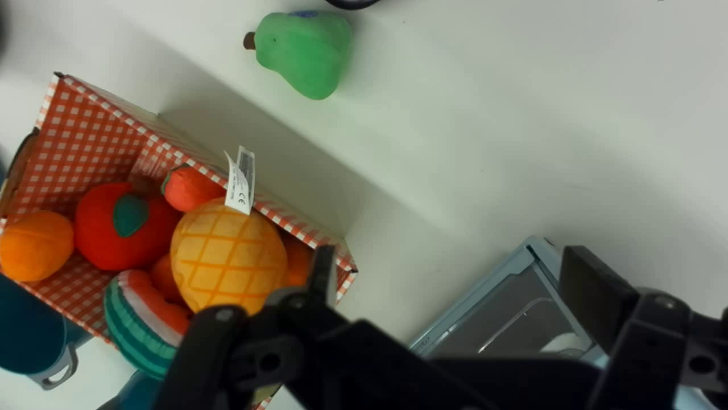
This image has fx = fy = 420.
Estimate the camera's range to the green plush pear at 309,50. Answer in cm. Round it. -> around 32 centimeters
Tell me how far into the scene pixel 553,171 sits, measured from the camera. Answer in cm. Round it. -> around 36 centimeters
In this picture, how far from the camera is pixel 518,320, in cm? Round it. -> around 30 centimeters
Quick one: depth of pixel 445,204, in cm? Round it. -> around 38 centimeters
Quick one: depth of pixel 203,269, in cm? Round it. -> around 28 centimeters
